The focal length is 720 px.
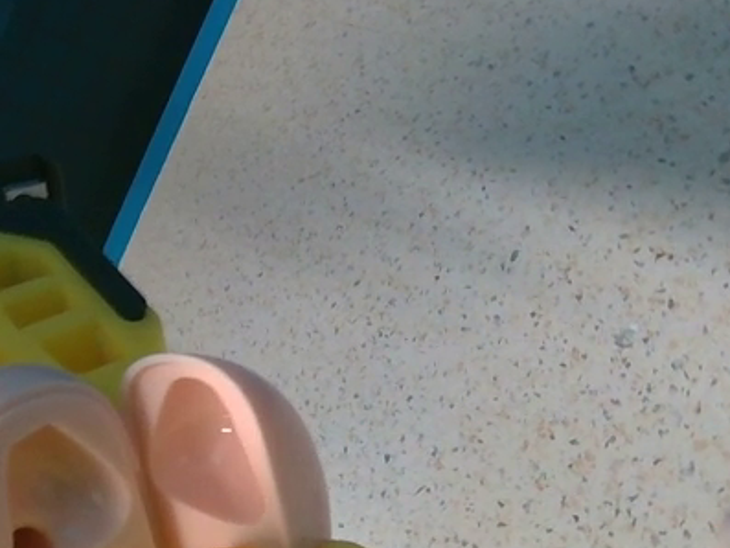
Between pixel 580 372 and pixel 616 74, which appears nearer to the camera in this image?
pixel 580 372

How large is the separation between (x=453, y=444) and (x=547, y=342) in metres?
0.06

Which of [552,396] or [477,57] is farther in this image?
[477,57]

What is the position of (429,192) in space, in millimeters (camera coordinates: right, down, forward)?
(31, -40, 365)

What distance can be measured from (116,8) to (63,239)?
0.58m

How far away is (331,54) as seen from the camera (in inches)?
18.77

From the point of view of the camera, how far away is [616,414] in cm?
25.8

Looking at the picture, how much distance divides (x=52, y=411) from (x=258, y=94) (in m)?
0.48

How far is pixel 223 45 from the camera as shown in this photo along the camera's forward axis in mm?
609

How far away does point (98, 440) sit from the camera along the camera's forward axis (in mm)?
81

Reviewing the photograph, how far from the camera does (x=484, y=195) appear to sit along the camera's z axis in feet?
1.11

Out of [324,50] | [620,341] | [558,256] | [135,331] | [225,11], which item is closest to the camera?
[135,331]

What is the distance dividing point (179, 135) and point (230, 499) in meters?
0.57

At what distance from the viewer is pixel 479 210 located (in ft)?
1.11

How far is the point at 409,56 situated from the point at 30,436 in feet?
1.21

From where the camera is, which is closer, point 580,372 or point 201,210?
point 580,372

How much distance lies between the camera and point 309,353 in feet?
1.27

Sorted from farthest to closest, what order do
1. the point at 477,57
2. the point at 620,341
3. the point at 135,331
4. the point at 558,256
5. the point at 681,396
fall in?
1. the point at 477,57
2. the point at 558,256
3. the point at 620,341
4. the point at 681,396
5. the point at 135,331

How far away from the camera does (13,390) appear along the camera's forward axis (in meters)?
0.07

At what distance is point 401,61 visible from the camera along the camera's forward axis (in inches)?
16.48

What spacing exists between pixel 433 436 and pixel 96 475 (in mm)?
242

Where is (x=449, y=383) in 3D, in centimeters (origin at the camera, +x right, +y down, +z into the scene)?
(3.6, 4.7, 31.4)

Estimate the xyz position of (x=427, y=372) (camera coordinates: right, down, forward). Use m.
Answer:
(0.027, 0.044, 0.325)
